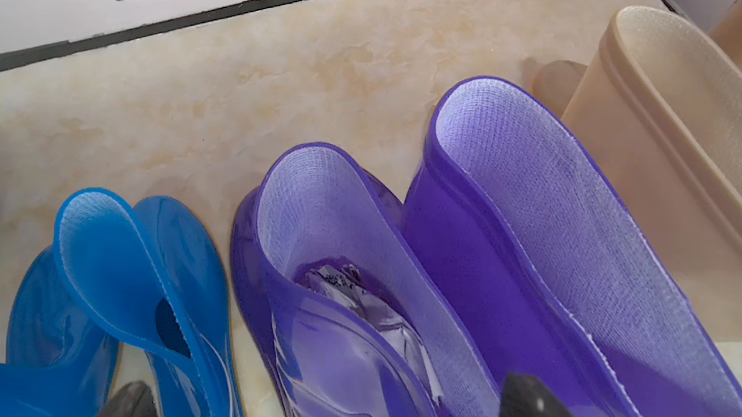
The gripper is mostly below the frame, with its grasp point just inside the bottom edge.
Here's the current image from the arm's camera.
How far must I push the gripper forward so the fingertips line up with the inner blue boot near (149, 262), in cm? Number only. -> 8.2
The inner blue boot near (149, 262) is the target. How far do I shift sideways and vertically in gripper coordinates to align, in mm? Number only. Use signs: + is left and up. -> (66, -35)
